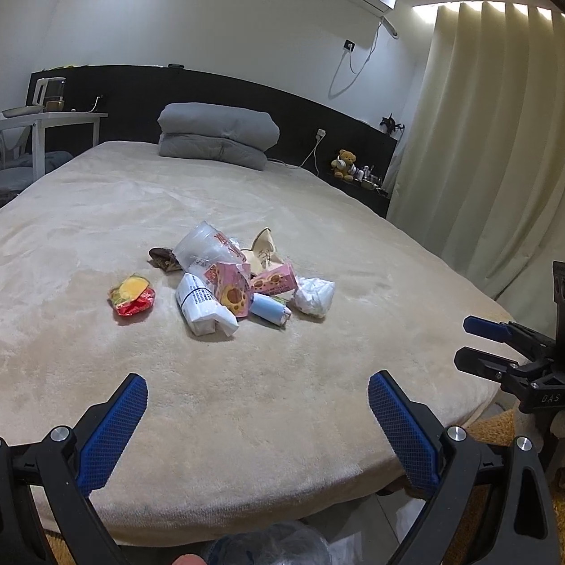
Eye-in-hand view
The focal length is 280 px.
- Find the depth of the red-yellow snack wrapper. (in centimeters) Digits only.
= 26.2
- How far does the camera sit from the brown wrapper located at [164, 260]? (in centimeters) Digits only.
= 36.4
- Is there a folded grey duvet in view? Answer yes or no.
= yes
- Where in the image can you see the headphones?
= not in the image
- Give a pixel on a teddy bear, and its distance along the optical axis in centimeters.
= [344, 163], 195.6 centimetres
